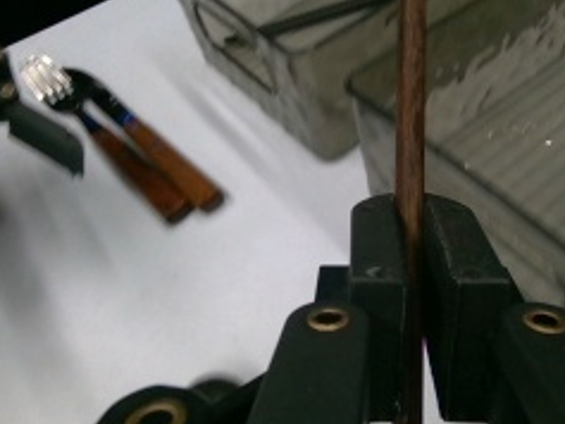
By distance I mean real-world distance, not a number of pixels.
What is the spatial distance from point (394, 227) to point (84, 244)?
0.816ft

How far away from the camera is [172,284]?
0.881 feet

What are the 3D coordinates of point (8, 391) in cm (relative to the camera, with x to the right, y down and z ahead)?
(-12.3, 8.2, 25.7)

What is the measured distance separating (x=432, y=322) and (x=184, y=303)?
19.5 cm

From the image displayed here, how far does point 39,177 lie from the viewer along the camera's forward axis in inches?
13.58

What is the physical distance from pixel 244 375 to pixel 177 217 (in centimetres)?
10.2

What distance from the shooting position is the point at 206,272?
268mm

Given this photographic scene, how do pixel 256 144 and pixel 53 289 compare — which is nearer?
pixel 53 289

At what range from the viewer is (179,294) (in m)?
0.26

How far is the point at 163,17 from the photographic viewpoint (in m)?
0.43

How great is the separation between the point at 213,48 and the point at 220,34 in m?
0.03

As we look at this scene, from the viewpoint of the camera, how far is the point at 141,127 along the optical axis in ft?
1.10

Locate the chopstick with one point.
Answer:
(413,55)

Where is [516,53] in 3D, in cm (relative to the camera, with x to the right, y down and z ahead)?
(12.9, -8.8, 26.9)

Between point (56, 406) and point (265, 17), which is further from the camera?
point (265, 17)

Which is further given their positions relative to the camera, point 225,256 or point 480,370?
point 225,256

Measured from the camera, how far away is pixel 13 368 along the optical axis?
26.5 cm

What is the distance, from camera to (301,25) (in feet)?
1.22
